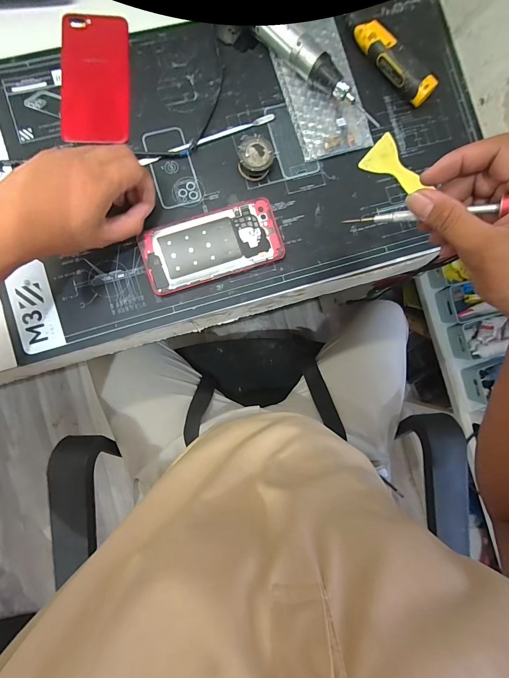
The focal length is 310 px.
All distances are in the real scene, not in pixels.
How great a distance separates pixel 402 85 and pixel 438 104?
2.27 inches

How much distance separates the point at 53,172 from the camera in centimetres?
25.0

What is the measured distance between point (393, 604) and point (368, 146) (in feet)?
1.397

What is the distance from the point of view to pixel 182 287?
33.6cm

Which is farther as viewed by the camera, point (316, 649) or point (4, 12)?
point (4, 12)

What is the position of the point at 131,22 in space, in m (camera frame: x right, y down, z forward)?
(-0.140, -0.363, 0.350)

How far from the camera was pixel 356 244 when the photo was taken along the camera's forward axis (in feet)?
1.187

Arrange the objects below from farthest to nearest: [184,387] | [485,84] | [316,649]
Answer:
[184,387], [485,84], [316,649]

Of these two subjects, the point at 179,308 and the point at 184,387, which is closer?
the point at 179,308

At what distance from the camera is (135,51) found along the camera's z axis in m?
0.346

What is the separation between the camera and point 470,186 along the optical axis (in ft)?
0.743

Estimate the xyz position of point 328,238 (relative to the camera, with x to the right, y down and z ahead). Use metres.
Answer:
(0.087, -0.119, 0.358)

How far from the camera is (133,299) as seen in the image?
33.8 centimetres

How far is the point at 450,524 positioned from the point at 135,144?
0.645 m

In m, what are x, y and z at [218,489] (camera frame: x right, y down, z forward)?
(-0.032, 0.135, 0.273)

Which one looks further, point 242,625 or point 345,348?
point 345,348

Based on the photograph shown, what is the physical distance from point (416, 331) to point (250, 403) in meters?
0.751

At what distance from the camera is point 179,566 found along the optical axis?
186 mm

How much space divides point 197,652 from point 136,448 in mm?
383

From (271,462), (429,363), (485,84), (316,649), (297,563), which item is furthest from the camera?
(429,363)

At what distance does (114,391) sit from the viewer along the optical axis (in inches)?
20.01

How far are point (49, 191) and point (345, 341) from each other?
48.8cm

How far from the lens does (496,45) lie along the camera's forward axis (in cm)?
33.4
